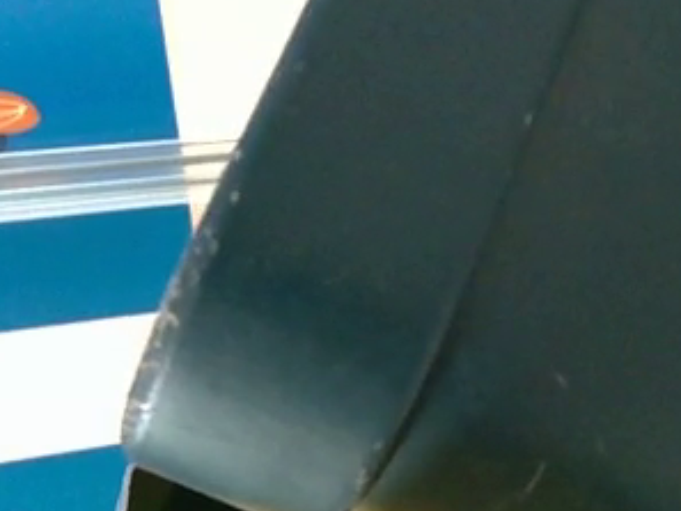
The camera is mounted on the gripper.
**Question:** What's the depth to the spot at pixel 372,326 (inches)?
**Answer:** approx. 2.4 inches

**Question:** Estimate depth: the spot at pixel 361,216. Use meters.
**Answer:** approx. 0.061 meters

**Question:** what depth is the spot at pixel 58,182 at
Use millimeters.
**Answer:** approx. 801 millimeters

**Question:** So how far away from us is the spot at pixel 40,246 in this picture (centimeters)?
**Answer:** approx. 79.7 centimeters

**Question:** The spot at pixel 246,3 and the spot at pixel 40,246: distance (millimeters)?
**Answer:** approx. 290 millimeters

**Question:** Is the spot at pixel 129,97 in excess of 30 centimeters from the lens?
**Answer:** yes

